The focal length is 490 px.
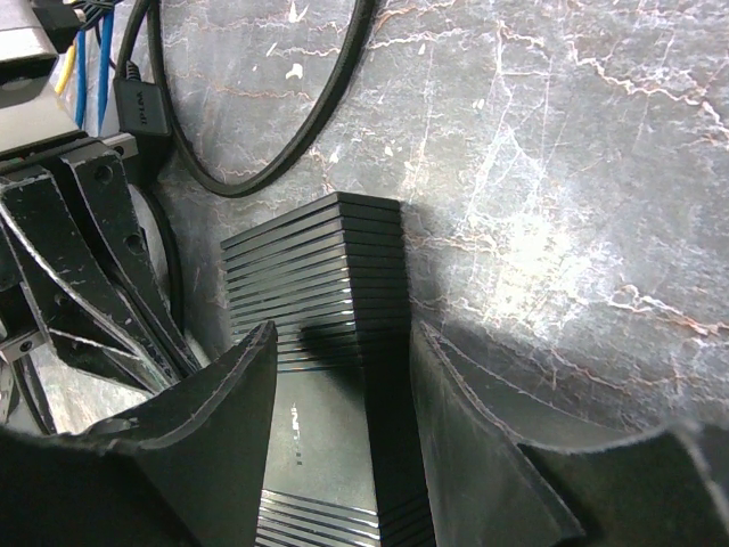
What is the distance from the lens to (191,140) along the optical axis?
0.847 ft

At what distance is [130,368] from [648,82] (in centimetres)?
22.4

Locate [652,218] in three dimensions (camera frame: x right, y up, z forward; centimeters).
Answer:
(6.5, 1.2, 11.2)

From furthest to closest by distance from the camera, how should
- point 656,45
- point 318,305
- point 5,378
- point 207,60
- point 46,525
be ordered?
point 5,378 > point 207,60 > point 318,305 > point 656,45 > point 46,525

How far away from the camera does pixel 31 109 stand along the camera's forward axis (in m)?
0.193

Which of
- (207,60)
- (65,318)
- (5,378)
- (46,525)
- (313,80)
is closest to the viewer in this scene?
(46,525)

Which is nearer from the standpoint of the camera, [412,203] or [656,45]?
[656,45]

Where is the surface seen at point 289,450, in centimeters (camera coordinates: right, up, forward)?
(-2.4, -5.7, 15.6)

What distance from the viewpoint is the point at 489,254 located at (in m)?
0.139

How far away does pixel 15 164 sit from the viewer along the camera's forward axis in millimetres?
184

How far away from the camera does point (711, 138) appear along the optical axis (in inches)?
4.15

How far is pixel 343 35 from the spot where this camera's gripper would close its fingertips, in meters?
0.111

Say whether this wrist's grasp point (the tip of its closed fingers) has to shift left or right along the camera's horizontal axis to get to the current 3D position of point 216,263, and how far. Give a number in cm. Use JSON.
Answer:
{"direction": "left", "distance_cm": 6.6}

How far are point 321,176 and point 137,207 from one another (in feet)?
0.525

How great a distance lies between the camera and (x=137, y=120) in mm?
249

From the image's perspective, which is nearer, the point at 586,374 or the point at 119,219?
the point at 586,374

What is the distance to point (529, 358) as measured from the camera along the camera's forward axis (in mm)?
131

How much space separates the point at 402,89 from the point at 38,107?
150mm

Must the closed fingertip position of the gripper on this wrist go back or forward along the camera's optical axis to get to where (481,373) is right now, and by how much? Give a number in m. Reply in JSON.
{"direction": "back", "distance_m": 0.048}

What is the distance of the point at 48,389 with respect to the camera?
1.393 feet

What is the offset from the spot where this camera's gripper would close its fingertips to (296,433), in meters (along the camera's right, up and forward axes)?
(-0.015, -0.033, 0.005)

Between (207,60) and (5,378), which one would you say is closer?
(207,60)

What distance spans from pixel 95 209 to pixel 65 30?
67 mm

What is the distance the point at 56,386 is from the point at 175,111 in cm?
28.1

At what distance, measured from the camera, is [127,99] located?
0.827 feet

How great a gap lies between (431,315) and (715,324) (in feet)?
0.234

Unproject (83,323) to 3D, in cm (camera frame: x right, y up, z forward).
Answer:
(-12.9, -2.3, 22.1)
